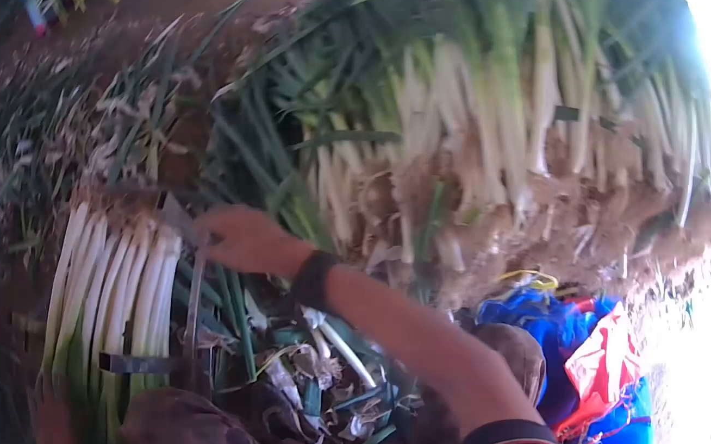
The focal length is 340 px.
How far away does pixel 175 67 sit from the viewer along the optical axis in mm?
1026

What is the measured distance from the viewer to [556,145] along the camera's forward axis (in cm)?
57.6

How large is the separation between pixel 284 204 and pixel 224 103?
18.13 inches

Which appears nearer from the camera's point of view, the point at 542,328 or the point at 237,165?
the point at 542,328

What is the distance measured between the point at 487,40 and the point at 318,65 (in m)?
0.45

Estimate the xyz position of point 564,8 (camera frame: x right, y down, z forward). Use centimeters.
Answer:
(43.7, -49.0, 52.3)

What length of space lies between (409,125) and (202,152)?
25.30 inches

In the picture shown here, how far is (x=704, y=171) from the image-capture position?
0.43 m

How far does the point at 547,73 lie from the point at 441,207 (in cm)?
35.3

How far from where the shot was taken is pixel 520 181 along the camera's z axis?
0.54 metres

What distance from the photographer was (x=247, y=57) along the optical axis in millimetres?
1077

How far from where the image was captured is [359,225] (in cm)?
72.6

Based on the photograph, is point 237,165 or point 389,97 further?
point 237,165

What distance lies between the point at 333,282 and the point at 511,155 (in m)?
0.41

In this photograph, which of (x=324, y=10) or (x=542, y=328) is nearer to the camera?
(x=542, y=328)

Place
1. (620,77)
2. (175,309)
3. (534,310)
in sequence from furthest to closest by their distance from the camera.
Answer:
(534,310) > (175,309) > (620,77)

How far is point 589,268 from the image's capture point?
672 millimetres

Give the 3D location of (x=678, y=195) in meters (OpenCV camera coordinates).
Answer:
(0.668, -0.057, 0.454)

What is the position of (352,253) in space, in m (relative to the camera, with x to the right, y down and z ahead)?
(-0.007, 0.068, 0.720)

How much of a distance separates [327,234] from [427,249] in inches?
8.65

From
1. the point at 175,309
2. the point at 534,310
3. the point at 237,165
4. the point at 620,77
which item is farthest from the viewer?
the point at 237,165

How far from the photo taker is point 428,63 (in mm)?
671

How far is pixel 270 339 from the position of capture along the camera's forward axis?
77.9 cm
